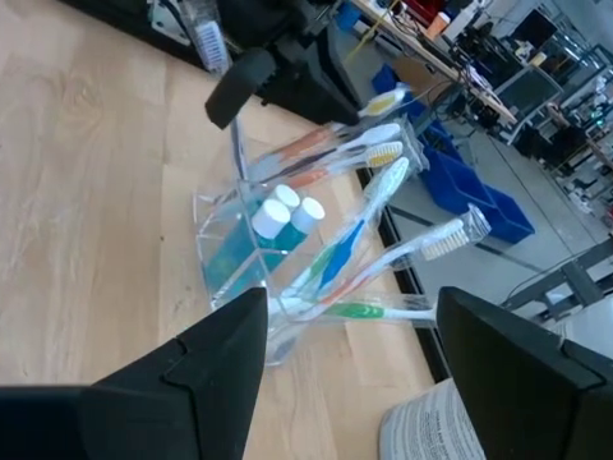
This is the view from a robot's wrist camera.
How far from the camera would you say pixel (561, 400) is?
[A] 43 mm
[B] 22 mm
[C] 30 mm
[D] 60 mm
D
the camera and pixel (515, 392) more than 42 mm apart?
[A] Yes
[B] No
A
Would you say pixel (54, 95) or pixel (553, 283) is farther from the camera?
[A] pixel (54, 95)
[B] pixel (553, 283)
B
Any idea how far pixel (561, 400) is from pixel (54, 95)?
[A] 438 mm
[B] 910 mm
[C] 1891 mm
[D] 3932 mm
A
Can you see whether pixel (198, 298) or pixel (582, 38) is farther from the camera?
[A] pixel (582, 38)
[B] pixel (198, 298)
A
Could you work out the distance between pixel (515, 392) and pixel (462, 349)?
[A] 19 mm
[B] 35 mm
A
